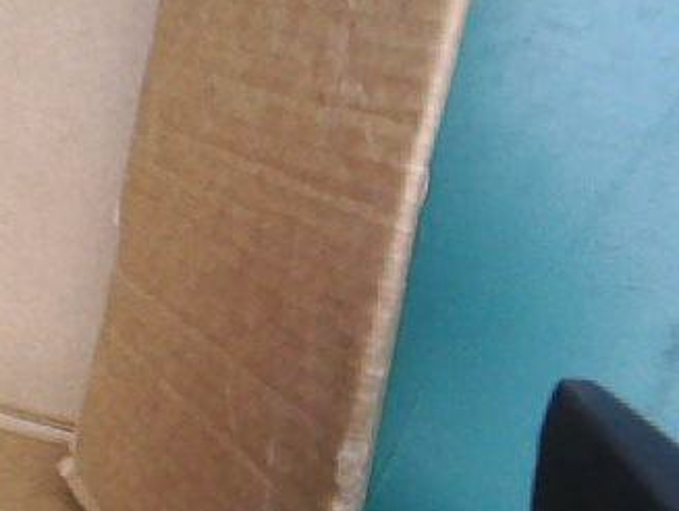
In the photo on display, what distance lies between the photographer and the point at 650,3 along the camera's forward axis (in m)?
0.24

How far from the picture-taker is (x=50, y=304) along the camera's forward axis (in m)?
0.26

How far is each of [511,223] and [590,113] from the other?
0.03m

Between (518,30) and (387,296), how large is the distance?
126 mm

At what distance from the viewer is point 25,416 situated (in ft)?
0.87

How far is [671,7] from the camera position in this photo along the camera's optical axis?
0.24 m

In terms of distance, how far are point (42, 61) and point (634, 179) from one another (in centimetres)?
14.9

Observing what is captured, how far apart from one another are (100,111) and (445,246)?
0.09m

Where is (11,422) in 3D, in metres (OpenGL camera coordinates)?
(-0.085, -0.043, -0.263)

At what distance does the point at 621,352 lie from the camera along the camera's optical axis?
9.99 inches

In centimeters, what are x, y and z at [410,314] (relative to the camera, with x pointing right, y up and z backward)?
(1.7, -1.4, -25.8)

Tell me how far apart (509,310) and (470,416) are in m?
0.03

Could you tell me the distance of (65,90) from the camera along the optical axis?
256 millimetres

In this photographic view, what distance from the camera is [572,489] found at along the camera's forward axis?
4.48 inches

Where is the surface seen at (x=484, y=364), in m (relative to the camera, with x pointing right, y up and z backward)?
(0.035, -0.026, -0.258)

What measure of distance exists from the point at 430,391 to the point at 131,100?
104 millimetres

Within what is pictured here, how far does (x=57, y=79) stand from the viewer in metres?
0.26

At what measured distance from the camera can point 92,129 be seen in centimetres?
25.7
